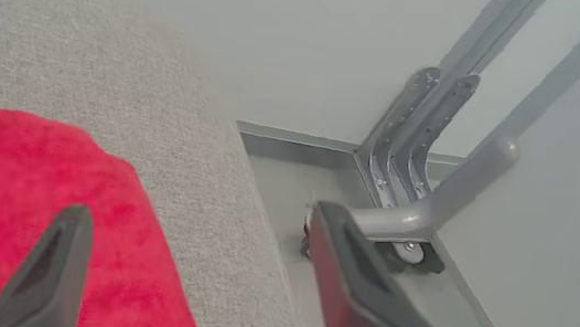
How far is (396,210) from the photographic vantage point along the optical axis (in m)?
0.750

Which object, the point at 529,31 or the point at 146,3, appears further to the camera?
the point at 529,31

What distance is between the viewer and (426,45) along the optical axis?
0.742 m

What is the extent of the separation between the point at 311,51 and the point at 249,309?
525mm

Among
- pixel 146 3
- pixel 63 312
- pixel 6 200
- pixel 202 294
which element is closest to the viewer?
pixel 63 312

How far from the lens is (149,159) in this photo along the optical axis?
23.8cm

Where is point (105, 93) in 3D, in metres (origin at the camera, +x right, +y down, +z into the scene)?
(-0.089, -0.034, 0.252)

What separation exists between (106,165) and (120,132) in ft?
0.209

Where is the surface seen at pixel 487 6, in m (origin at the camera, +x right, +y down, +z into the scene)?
(0.235, -0.191, 0.716)

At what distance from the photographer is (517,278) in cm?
66.6

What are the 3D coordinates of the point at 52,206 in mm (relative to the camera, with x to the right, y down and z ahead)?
(-73, 13, 157)

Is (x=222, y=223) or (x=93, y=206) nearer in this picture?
(x=93, y=206)

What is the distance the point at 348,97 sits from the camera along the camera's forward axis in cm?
78.0

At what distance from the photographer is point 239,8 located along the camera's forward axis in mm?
631

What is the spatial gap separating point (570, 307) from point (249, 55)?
44.7cm

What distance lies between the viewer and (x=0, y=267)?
0.446ft

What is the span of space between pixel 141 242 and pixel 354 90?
2.058 ft

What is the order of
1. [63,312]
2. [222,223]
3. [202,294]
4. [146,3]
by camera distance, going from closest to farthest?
[63,312] < [202,294] < [222,223] < [146,3]

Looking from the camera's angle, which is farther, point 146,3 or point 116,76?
point 146,3

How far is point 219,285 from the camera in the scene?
0.711ft

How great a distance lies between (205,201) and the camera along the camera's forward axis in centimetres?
24.5

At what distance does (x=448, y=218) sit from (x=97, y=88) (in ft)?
1.906

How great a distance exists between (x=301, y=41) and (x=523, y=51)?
0.987 feet
